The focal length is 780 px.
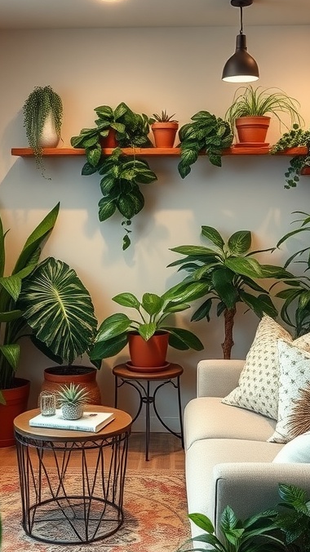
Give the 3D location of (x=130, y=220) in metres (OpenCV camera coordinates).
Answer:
(-0.15, -0.35, 4.82)

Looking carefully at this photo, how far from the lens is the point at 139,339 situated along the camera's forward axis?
14.6 ft

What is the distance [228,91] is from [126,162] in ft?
2.56

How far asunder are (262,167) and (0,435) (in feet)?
7.44

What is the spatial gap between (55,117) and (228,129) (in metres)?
1.04

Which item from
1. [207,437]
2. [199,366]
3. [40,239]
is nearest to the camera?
[207,437]

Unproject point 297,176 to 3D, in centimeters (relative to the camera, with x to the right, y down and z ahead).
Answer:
(84, -58, 458)

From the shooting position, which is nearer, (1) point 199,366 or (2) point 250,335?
(1) point 199,366

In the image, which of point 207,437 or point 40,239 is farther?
point 40,239

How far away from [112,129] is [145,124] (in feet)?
0.70

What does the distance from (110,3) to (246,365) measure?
6.82 ft

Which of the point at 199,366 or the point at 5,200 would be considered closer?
the point at 199,366

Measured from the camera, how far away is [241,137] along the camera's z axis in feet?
15.0

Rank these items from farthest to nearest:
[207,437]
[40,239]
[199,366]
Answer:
[40,239] → [199,366] → [207,437]

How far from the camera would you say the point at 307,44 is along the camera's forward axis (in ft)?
15.5

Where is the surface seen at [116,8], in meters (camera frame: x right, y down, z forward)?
(-0.21, -1.48, 4.33)

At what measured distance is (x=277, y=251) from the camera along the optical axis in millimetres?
4831

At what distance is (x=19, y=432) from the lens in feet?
10.6

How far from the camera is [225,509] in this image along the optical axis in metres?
2.40

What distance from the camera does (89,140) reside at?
456cm

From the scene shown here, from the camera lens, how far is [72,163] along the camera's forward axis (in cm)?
490

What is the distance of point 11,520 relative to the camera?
350 cm

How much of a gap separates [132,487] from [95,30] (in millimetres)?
2733
